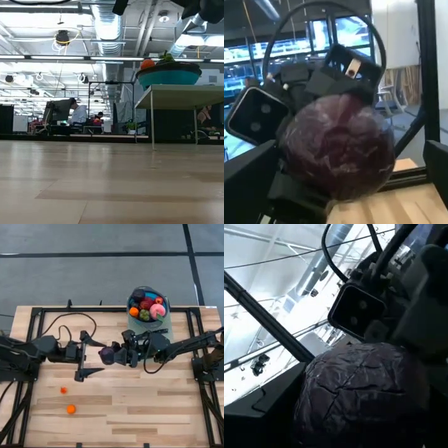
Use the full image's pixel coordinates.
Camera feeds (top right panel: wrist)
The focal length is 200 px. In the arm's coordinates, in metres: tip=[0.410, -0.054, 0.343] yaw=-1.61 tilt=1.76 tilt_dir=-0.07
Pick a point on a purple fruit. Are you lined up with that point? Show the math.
Purple fruit: pixel (338, 148)
Where the gripper would land if lowered straight down: (355, 149)
Offset right in the picture: about -0.009 m
Offset up in the picture: about -0.007 m
Picture right, in the arm's axes = (cos(yaw), sin(yaw)) = (cos(-1.61), sin(-1.61)) = (-0.039, -0.999)
Picture up, in the arm's axes = (-sin(yaw), cos(yaw)) = (0.999, -0.039)
Move = offset right * picture right + offset up * picture up = -0.009 * (-0.039, -0.999) + (-0.007) * (0.999, -0.039) = (-0.007, 0.009) m
New position = tip + move = (0.410, -0.054) + (-0.007, 0.009) = (0.403, -0.045) m
Distance to move = sqrt((-0.007)^2 + 0.009^2) = 0.011 m
Lined up (within 0.02 m)? 0.011 < 0.02, so yes
